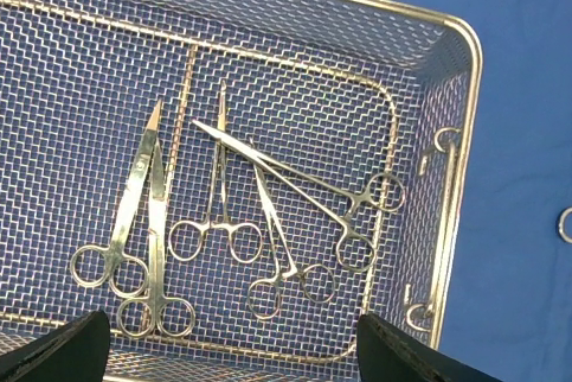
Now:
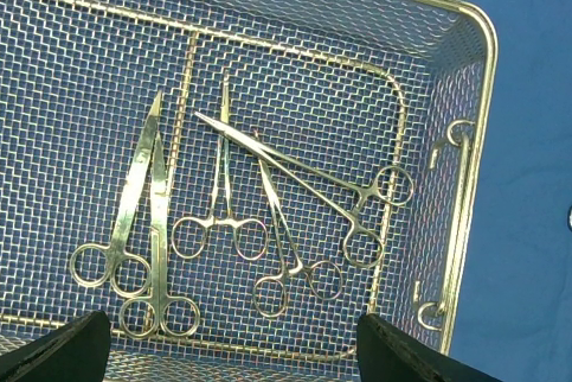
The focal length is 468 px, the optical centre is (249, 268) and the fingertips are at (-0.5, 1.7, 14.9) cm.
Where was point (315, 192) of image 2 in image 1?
[309, 197]
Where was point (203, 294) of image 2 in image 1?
[198, 296]
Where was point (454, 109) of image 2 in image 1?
[442, 118]
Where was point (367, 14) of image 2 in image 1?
[358, 28]
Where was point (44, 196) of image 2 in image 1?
[47, 199]
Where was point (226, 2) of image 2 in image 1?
[224, 17]
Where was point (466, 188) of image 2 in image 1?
[452, 192]
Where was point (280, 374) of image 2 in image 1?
[273, 375]
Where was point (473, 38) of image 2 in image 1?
[459, 50]
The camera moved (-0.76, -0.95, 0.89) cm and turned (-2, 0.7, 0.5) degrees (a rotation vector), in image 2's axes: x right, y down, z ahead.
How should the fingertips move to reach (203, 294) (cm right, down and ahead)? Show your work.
In image 1: (198, 296)
Lens distortion: small
With the camera's turn undone = (198, 296) rotated by (2, -0.7, -0.5) degrees = (192, 280)
Disparity in y = 280 - 294 = -14 px
Pixels from centre = 280 - 268 = 12 px
Depth = (focal length * move down - pixels from centre * move ahead) / disparity = (468 * (-0.95) - 12 * 0.89) / (-14) = (-444.6 - 10.68) / (-14) = -455.28 / (-14) = 32.5 cm
Right of the camera = (x - centre x) * depth / focal length = (203 - 249) * 32.5 / 468 = -3.2 cm
Down from the camera = (y - centre y) * depth / focal length = (294 - 268) * 32.5 / 468 = 1.8 cm
From the fingertips = (right, down, depth) - fingertips = (-3.2, 1.8, 32.5) - (-0.5, 1.7, 14.9) = (-2.7, 0.1, 17.6) cm
Between the fingers? no
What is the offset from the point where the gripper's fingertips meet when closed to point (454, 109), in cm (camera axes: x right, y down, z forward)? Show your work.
In image 1: (442, 118)
Lens distortion: small
With the camera's turn undone = (442, 118) rotated by (2, -0.7, -0.5) degrees = (436, 99)
Disparity in x = 436 - 454 = -18 px
Pixels from centre = 436 - 249 = 187 px
Depth = (focal length * move right - pixels from centre * move ahead) / disparity = (468 * (-0.76) - 187 * 0.89) / (-18) = (-355.68 - 166.43) / (-18) = -522.11 / (-18) = 29.0 cm
Right of the camera: about 12.8 cm
Down from the camera: about -10.0 cm
From the fingertips = (right, down, depth) - fingertips = (12.8, -10.0, 29.0) - (-0.5, 1.7, 14.9) = (13.3, -11.7, 14.1) cm
Between the fingers? no
